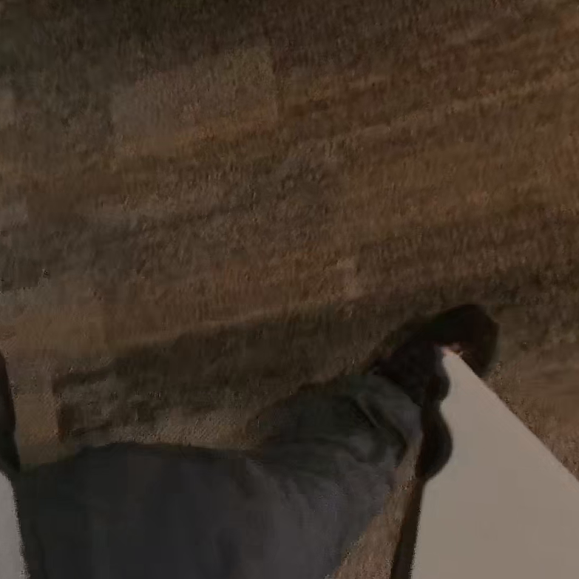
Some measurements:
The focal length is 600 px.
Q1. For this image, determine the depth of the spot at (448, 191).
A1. About 38.4 inches.

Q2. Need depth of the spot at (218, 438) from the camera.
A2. I'd say 35.8 inches.

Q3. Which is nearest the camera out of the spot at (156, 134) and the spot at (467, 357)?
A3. The spot at (467, 357) is closest.

